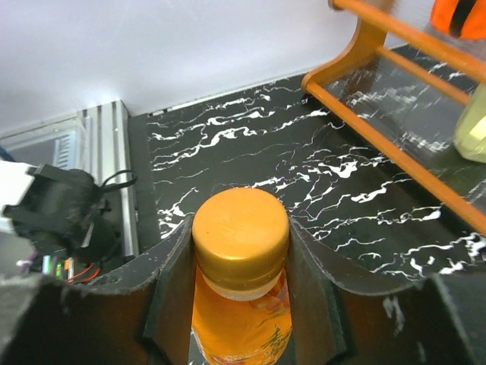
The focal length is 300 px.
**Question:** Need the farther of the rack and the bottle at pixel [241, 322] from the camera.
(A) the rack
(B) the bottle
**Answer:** (A)

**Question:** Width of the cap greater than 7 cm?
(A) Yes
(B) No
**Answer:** (B)

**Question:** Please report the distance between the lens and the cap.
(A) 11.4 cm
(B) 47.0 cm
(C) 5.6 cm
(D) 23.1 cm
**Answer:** (A)

